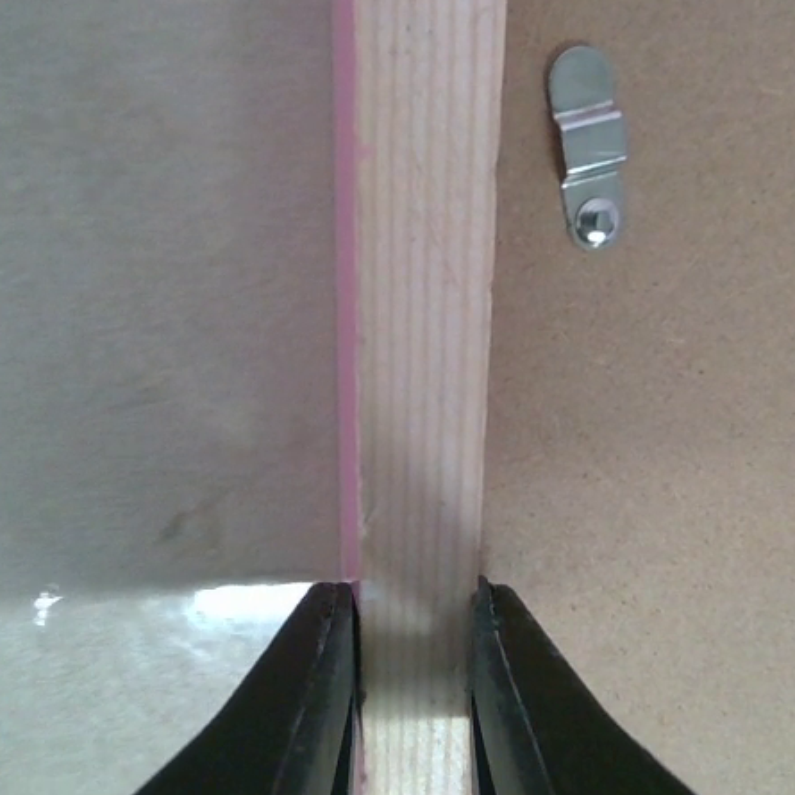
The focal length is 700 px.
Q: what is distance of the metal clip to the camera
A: 0.092 metres
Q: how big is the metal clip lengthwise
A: 0.026 metres
